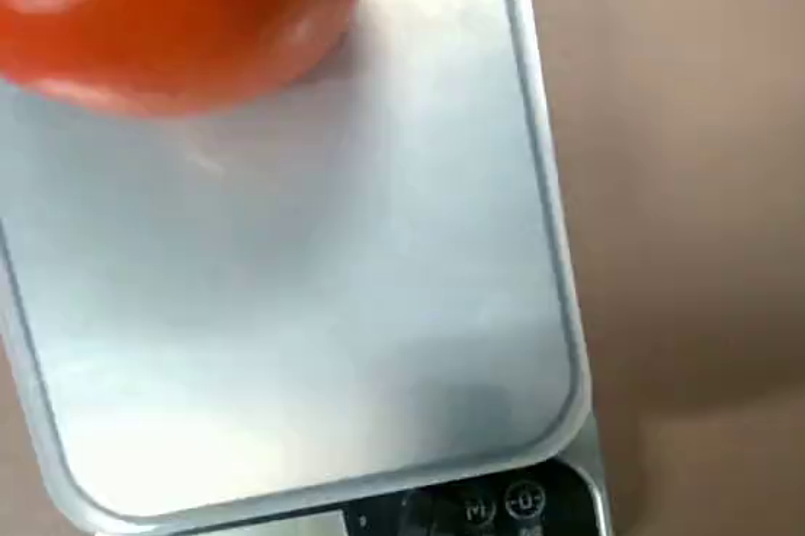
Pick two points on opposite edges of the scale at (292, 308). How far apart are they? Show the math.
True span ≈ 14.4 cm
Edges: (9, 353), (570, 272)
Apparent span = √((570 − 9)² + (353 − 272)²) = 567 px
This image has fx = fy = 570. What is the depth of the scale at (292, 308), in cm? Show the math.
Distance = focal length × true span / apparent span = 570 × 14.4 / 567 = 14.5 cm
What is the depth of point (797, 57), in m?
0.17
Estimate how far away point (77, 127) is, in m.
0.14
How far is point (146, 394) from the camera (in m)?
0.14
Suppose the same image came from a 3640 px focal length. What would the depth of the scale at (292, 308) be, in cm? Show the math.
Distance = focal length × true span / apparent span = 3640 × 14.4 / 567 = 92.4 cm
